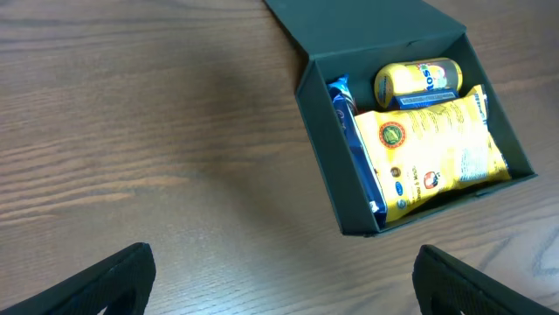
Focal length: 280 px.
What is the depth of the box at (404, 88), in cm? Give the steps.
Actual span ≈ 21.0 cm
Edge pixels: (305, 123), (479, 63)
Apparent span = sqrt((479 - 305)^2 + (123 - 63)^2) = 184 px
Distance from the camera = focal length * actual span / apparent span = 280 * 21.0 / 184 = 32.0 cm
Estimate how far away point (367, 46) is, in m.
0.303
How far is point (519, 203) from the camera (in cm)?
37.7
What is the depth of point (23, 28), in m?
0.326
